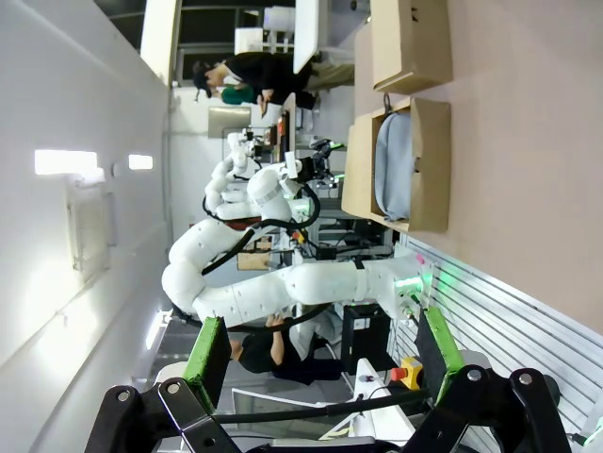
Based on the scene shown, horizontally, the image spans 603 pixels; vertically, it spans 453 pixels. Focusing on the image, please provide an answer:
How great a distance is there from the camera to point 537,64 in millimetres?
346

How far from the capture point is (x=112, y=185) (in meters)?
3.233

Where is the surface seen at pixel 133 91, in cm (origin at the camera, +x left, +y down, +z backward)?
(212.4, -179.8, -373.1)

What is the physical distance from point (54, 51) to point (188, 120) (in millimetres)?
3475

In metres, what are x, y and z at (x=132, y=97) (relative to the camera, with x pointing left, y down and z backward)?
(2.120, -1.701, -3.722)

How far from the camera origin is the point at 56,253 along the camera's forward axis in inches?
81.46

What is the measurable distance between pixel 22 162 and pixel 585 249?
8.348 ft

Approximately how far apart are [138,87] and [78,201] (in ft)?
7.309

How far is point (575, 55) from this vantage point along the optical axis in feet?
0.915

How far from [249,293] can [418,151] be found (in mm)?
550

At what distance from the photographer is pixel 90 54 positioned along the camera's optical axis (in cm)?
245.3

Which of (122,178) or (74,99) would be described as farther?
(122,178)

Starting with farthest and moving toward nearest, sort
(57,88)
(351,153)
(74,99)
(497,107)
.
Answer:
(74,99)
(57,88)
(351,153)
(497,107)

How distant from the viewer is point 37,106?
174.8 centimetres

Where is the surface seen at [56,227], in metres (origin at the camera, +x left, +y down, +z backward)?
(1.820, -0.043, -2.098)

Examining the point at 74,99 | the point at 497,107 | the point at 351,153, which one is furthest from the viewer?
the point at 74,99

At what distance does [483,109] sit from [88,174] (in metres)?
3.112

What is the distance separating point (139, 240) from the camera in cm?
404.1

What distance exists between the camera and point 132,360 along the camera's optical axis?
3.370 meters

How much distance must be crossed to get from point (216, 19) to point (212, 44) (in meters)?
0.469

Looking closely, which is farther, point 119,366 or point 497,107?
point 119,366

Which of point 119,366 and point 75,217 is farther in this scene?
point 119,366

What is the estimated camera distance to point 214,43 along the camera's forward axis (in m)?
5.119
